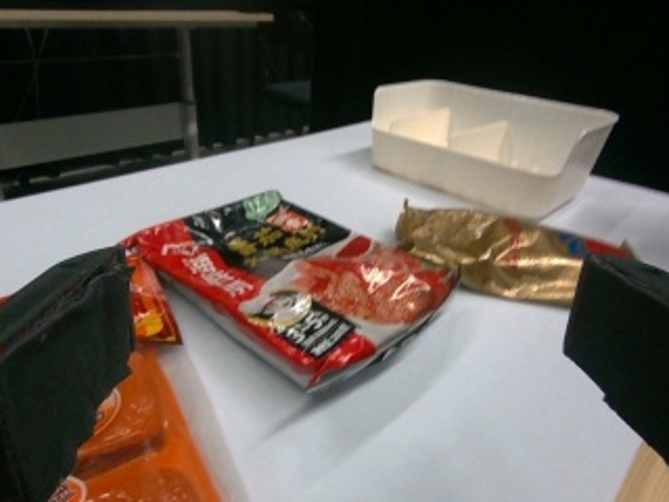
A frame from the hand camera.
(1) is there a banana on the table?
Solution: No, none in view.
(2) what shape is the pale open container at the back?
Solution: It's a roughly rectangular open tray with a dipped cutout at one end.
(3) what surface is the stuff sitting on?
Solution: Everything is on a smooth white tabletop.
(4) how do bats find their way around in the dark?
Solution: Most bats use echolocation, making calls and listening for the echoes.
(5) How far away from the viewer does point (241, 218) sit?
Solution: 37cm.
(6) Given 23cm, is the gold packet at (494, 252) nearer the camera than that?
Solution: No.
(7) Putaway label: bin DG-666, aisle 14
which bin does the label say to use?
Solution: Bin DG-666
